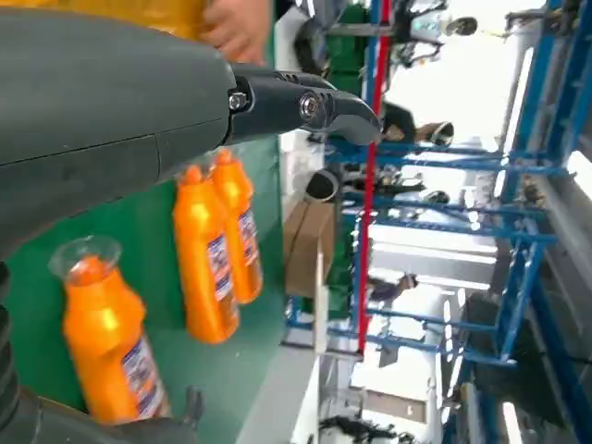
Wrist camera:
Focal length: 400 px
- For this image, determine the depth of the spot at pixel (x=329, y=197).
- 110.6 cm
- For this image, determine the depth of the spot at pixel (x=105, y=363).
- 37.9 cm
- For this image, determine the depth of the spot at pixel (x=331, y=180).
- 108.7 cm
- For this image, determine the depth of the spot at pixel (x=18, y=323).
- 34.1 cm
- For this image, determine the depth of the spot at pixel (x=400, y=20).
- 383.8 cm
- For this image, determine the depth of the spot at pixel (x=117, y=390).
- 39.4 cm
